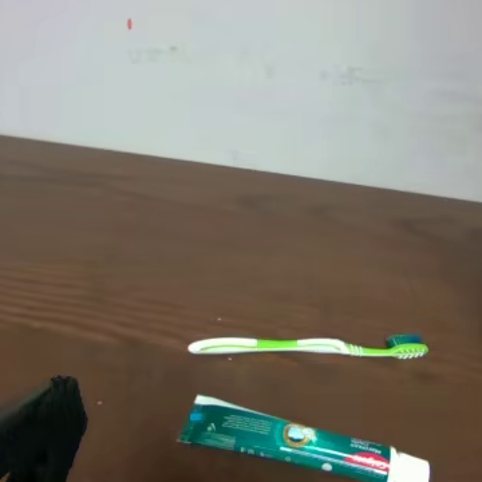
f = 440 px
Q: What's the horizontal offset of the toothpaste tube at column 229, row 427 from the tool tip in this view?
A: Probably 1.2 inches left.
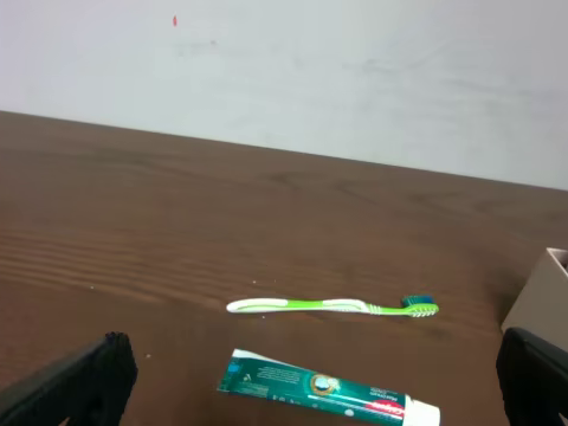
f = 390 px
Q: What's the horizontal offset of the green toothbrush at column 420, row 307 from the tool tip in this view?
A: Probably 4.1 inches right.
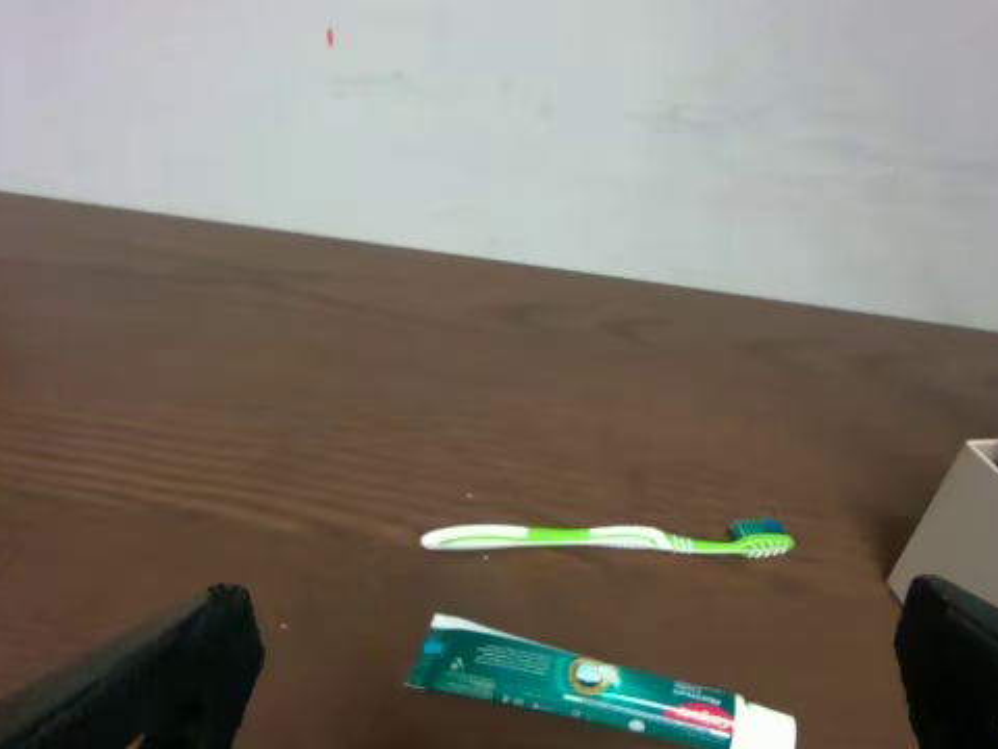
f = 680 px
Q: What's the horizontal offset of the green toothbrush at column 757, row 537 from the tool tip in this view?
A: Probably 4.0 inches right.
